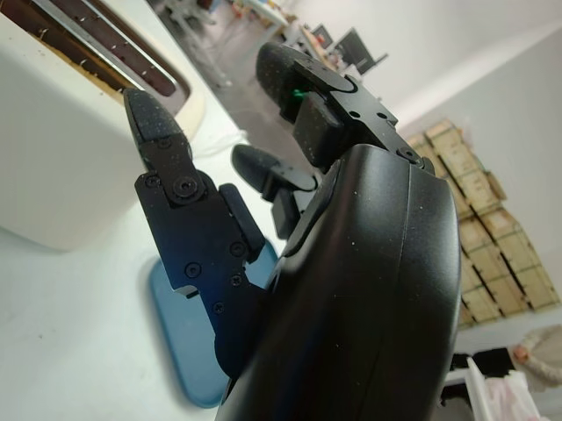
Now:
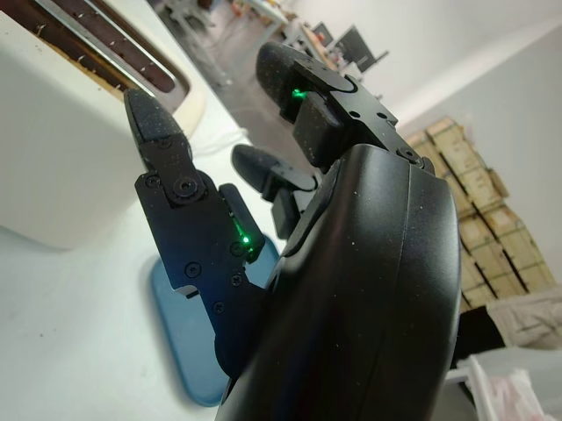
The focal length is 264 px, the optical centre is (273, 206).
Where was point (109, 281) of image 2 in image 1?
[108, 283]
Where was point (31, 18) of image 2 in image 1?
[33, 22]
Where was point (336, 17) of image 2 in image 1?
[336, 19]
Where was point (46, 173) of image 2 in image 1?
[47, 175]
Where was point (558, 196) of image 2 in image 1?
[556, 200]
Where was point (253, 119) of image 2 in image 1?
[253, 120]
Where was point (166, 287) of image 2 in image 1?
[165, 288]
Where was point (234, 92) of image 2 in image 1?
[233, 93]
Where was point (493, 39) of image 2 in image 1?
[491, 43]
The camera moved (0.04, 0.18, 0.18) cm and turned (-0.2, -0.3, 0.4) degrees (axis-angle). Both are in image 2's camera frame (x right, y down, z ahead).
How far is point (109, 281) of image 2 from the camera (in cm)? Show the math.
In image 1: (108, 283)
Lens distortion: small
With the camera's turn undone = (108, 283) rotated by (0.2, 0.3, -0.4) degrees = (111, 283)
Disparity in x = 111 - 109 = 2 px, too small to triangulate
Depth ≈ 24.5 cm
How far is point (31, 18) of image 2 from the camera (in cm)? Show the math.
In image 1: (33, 22)
Lens distortion: too large to triangulate
Depth ≈ 14.2 cm
